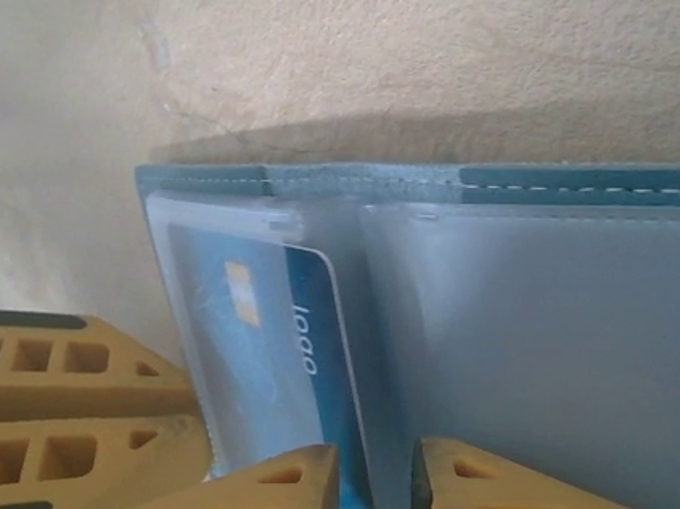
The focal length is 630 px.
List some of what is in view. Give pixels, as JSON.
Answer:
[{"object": "credit card", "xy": [267, 342]}]

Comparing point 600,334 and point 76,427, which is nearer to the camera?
point 600,334

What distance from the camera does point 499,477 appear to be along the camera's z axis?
0.077 m

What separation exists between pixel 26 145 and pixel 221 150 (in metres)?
0.118

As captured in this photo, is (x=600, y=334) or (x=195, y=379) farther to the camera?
(x=195, y=379)

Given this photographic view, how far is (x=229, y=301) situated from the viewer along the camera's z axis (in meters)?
0.124

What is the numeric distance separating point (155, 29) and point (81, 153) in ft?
0.204

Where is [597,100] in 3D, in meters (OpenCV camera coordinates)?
(0.031, -0.019, 0.075)

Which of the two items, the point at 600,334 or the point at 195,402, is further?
the point at 195,402

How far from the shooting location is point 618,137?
7.4cm

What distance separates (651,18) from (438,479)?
60 millimetres

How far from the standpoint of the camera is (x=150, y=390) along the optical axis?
15.4cm

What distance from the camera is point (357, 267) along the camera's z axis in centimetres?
10.3

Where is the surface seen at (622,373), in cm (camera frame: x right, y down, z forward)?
(3.8, 1.6, 8.2)

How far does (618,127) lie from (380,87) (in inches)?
1.53

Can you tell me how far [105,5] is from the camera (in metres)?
0.156

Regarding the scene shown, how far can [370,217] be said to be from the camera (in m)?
0.102

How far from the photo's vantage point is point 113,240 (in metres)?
0.190
